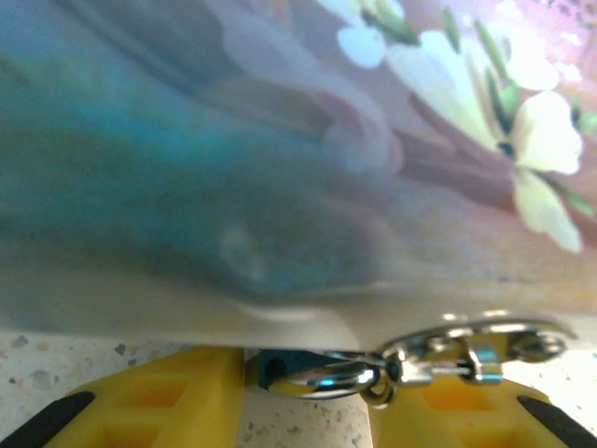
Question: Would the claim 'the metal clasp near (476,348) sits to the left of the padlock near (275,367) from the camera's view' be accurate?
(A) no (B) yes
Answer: (A) no

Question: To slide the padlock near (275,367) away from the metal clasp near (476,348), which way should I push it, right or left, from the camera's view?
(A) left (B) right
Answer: (A) left

